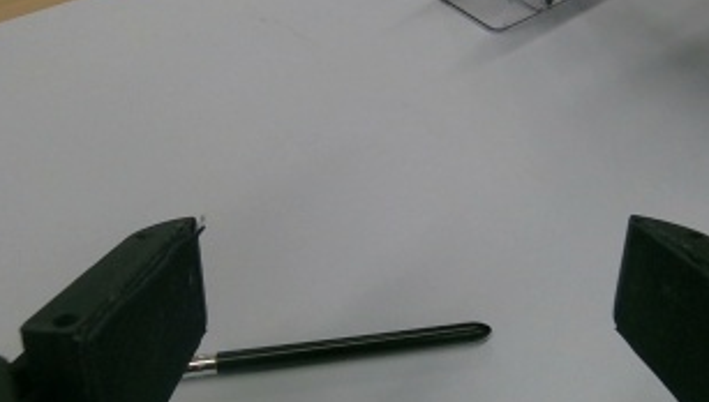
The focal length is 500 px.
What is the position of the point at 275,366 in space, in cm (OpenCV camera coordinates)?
(-2.9, 6.1, 18.5)

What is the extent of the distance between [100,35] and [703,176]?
354 millimetres

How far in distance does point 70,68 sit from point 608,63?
323 millimetres

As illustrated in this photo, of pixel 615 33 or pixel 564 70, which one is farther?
pixel 615 33

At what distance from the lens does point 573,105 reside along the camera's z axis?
28.1 centimetres

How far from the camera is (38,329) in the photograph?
0.06 metres

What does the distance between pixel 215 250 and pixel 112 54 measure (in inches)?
6.55

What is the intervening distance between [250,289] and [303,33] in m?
0.18

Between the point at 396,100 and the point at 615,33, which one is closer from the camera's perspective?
the point at 396,100

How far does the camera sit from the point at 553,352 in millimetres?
189

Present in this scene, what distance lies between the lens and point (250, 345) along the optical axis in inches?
7.47

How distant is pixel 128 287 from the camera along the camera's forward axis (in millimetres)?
70

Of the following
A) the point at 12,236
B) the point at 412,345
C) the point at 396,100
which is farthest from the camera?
the point at 396,100

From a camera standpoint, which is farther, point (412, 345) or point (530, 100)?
point (530, 100)

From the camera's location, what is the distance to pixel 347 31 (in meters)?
0.32

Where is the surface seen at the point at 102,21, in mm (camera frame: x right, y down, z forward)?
(-164, -116, 328)

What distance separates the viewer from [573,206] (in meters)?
0.23

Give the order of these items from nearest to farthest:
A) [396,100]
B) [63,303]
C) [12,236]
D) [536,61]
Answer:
1. [63,303]
2. [12,236]
3. [396,100]
4. [536,61]

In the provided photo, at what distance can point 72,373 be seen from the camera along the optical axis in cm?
6.0

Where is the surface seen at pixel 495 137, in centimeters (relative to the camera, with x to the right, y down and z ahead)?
(7.4, -3.3, 26.3)

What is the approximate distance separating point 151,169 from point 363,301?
12.6 centimetres

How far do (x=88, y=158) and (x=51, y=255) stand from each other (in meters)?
0.06

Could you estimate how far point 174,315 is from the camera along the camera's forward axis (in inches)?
3.20
